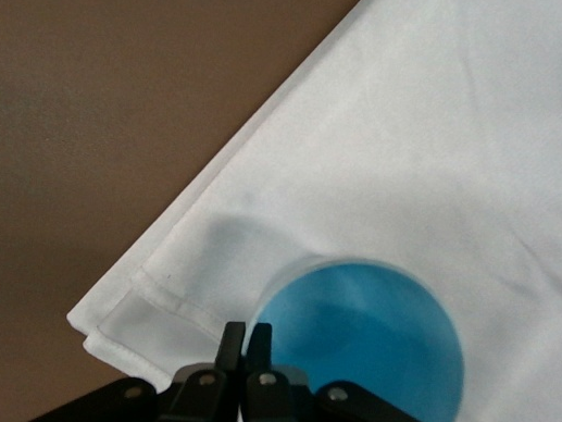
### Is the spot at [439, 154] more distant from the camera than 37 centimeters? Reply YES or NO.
NO

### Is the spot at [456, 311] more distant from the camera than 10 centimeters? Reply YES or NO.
YES

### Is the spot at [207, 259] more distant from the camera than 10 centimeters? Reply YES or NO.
YES

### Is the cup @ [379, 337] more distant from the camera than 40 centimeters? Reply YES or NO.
NO

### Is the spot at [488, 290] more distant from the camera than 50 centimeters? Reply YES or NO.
NO

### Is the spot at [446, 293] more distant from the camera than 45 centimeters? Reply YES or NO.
NO

